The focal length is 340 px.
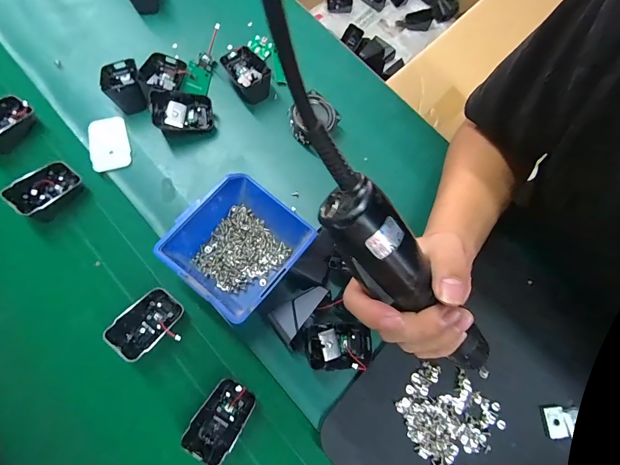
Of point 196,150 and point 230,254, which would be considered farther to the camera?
point 196,150

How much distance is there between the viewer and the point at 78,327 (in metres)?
0.401

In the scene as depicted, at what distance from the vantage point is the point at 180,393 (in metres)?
0.356

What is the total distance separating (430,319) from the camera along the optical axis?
210mm

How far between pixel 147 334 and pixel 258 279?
0.419 ft

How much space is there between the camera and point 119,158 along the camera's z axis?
1.329 ft

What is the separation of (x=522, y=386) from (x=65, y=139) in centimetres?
59.5

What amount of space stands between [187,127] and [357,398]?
1.192ft

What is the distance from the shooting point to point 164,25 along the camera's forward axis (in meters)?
0.465

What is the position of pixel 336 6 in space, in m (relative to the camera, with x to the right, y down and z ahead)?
(0.072, -0.612, 0.909)

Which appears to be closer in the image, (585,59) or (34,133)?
(585,59)

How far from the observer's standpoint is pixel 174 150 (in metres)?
0.413

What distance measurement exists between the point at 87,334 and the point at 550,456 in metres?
0.516

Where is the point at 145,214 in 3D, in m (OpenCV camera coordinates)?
(-0.190, -0.021, 0.389)

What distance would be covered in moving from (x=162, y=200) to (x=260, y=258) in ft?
0.449

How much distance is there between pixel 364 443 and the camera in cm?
33.0

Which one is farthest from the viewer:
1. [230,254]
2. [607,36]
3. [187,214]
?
[230,254]

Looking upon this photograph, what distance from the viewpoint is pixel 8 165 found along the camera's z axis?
0.409 metres

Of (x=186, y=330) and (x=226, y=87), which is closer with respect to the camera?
(x=186, y=330)

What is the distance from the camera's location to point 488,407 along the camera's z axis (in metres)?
0.344

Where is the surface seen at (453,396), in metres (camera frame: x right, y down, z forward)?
(0.148, 0.168, 0.345)

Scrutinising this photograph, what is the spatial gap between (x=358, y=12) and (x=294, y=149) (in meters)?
0.724

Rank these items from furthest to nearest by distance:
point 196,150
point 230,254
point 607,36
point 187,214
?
point 196,150 → point 230,254 → point 187,214 → point 607,36
